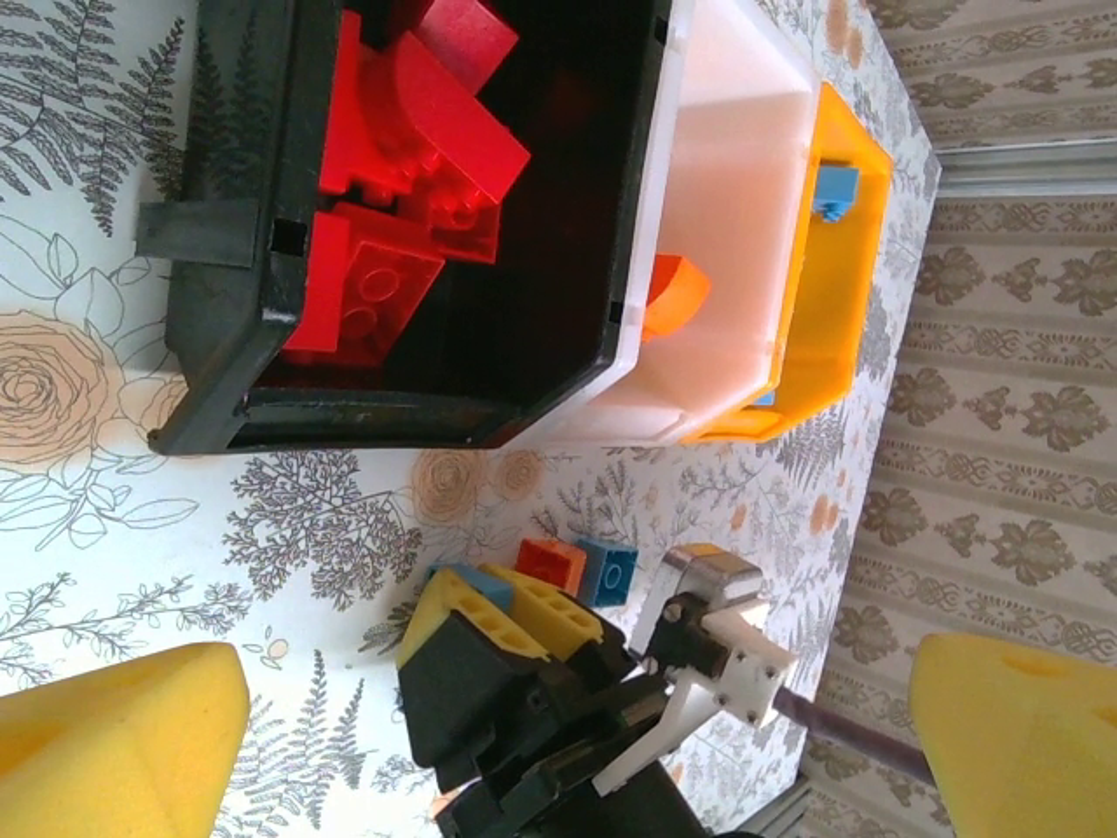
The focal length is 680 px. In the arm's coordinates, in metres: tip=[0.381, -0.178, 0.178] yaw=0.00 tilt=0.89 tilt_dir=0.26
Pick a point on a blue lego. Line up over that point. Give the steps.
Blue lego: at (609, 571)
Going straight down, the gripper lands at: (145, 457)
Offset right in the image ~ 0.202 m
Offset up in the image ~ -0.111 m
Image right, in the arm's axes = (cos(yaw), sin(yaw)) = (cos(0.00), sin(0.00)) = (1.000, 0.000)
Image up, in the arm's axes = (-sin(yaw), cos(yaw)) = (0.000, 1.000)
Move = offset right * image right + offset up * image up = 0.202 * (1.000, 0.000) + (-0.111) * (0.000, 1.000) = (0.202, -0.111) m
Goal = tip + move = (0.381, -0.178) + (0.202, -0.111) = (0.583, -0.289) m
Distance to move = sqrt(0.202**2 + (-0.111)**2) = 0.230 m
Lined up to begin with (within 0.02 m)? 0.230 >= 0.02, so no
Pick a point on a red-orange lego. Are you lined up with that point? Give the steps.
Red-orange lego: at (550, 561)
Going straight down, the gripper lands at: (145, 457)
Offset right in the image ~ 0.155 m
Offset up in the image ~ -0.086 m
Image right, in the arm's axes = (cos(yaw), sin(yaw)) = (cos(0.00), sin(0.00)) = (1.000, 0.000)
Image up, in the arm's axes = (-sin(yaw), cos(yaw)) = (0.000, 1.000)
Move = offset right * image right + offset up * image up = 0.155 * (1.000, 0.000) + (-0.086) * (0.000, 1.000) = (0.155, -0.086) m
Goal = tip + move = (0.381, -0.178) + (0.155, -0.086) = (0.536, -0.264) m
Distance to move = sqrt(0.155**2 + (-0.086)**2) = 0.177 m
Lined up (within 0.02 m)? 0.177 >= 0.02, so no
